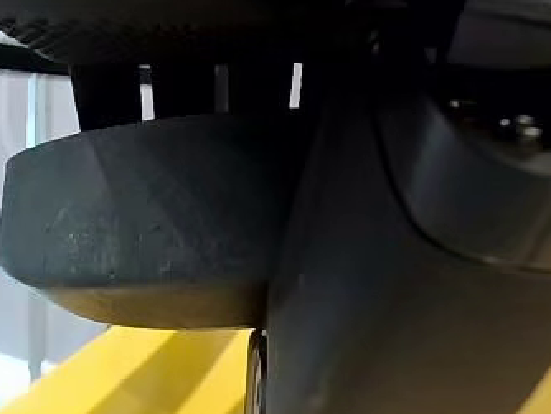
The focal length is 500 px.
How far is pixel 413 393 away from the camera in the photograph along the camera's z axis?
0.07 m

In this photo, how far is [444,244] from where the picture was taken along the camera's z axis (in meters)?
0.06

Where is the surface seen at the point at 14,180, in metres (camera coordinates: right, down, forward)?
(-0.052, -0.005, 0.094)

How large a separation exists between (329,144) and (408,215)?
14mm

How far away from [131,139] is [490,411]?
0.07 metres

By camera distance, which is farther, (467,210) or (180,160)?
(180,160)

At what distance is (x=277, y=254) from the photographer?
0.252 ft

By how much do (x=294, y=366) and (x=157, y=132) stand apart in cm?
4.2

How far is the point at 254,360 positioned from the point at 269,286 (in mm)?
23

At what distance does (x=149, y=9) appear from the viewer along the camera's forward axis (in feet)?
0.19

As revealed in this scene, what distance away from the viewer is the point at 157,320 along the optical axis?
0.09 meters

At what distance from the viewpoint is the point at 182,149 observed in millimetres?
80

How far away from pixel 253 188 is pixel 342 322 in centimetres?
2.4

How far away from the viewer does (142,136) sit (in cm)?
8.2

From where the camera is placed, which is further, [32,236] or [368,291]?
[32,236]

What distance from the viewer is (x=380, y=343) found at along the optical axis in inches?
2.63

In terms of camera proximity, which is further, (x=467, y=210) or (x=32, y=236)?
(x=32, y=236)

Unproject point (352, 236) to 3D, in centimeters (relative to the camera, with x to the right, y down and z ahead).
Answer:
(0.9, 0.4, 6.3)

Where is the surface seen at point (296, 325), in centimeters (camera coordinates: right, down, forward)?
(0.3, 1.7, 7.5)

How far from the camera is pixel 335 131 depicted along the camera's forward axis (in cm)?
6.3

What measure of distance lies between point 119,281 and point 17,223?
1.06 inches
